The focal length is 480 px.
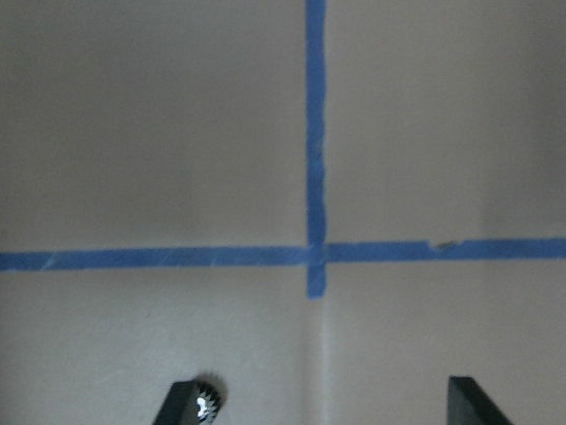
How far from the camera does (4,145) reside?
0.250 m

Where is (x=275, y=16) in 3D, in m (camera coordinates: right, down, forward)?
(-0.004, -0.095, 0.235)

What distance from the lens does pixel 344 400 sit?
0.788 ft

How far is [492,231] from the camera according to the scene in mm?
231

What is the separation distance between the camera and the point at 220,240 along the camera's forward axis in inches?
9.53

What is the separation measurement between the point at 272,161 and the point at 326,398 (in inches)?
4.85

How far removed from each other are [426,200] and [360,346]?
8.0cm

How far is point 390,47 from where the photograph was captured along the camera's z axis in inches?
9.12

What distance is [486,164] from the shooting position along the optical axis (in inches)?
9.06

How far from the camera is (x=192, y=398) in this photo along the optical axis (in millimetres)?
139

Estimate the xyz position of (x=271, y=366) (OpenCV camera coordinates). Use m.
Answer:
(-0.006, 0.079, 0.242)

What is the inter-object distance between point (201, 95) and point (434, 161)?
4.69 inches

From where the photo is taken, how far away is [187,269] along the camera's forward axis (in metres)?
0.244

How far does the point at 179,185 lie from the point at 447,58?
14.4cm

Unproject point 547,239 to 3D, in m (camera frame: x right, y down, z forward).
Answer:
(0.127, 0.013, 0.229)

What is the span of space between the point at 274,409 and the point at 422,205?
12.7cm

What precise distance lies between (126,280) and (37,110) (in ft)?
0.323

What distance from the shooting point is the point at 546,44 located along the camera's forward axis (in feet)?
0.740
